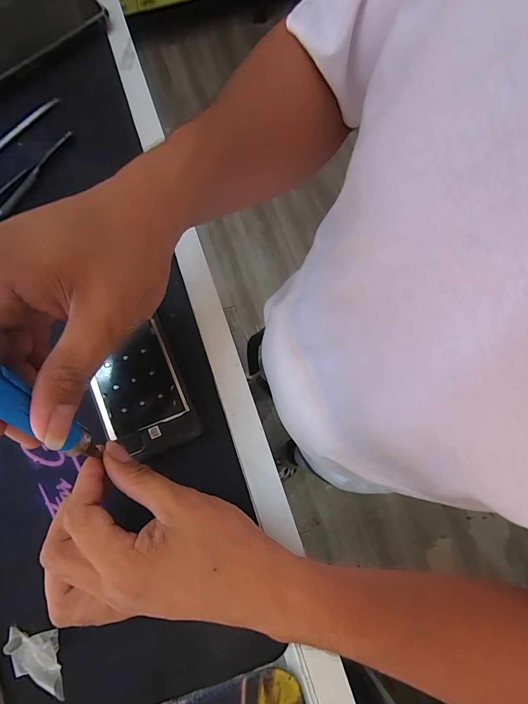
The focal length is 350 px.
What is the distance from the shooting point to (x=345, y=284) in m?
0.239

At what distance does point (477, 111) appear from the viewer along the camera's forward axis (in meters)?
0.163

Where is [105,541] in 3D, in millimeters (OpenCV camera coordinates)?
(-88, 106, 174)

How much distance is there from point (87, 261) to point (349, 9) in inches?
9.29

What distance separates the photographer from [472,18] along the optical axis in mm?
170

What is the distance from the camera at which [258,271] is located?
1.373 meters

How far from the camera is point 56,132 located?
33.9cm

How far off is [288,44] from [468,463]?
11.84 inches

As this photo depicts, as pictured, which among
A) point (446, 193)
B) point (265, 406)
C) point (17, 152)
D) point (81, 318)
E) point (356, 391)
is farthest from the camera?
point (265, 406)

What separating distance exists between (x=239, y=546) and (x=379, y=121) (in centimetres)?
24.5

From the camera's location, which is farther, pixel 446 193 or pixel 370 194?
pixel 370 194

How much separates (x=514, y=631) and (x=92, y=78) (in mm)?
568

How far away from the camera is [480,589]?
247 mm

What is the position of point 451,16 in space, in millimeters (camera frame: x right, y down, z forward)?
(79, -142, 182)

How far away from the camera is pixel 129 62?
37.4cm

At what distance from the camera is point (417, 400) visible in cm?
20.6

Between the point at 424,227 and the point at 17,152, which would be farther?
the point at 17,152

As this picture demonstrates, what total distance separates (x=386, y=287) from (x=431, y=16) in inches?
4.83

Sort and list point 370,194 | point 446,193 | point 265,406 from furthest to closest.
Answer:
point 265,406
point 370,194
point 446,193

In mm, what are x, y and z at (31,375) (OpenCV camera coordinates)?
(-132, 16, 186)

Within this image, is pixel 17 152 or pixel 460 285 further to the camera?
pixel 17 152

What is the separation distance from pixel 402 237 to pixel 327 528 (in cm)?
126.4

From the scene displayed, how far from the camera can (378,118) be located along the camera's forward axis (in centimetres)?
21.5
